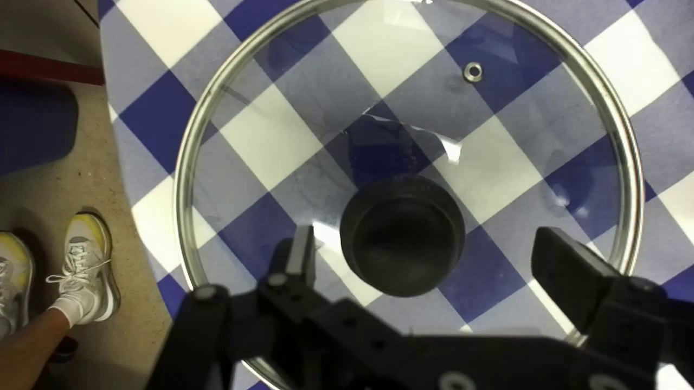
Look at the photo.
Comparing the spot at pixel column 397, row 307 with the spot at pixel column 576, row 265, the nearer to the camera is the spot at pixel column 576, row 265.
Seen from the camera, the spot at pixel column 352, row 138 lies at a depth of 8.6 inches.
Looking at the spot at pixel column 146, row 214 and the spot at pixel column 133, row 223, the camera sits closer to the spot at pixel column 146, row 214.
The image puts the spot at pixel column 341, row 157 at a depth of 8.7 inches.
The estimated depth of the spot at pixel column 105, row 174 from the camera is 38.6 inches.
